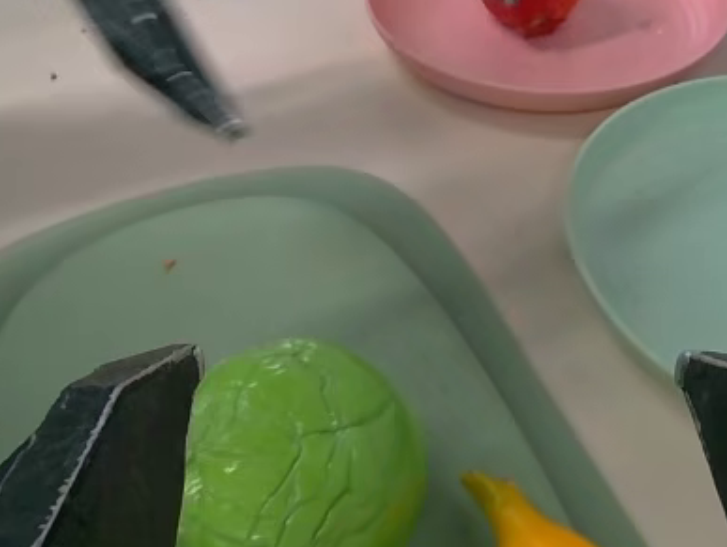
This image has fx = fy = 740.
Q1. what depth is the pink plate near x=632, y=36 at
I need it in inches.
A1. 15.4 in from the camera.

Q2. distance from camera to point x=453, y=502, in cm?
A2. Estimated at 22.5 cm.

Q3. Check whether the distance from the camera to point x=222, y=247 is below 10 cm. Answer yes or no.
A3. no

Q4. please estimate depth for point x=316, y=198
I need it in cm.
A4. It's about 32.1 cm away.

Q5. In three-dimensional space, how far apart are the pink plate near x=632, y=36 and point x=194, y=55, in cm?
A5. Estimated: 28.1 cm.

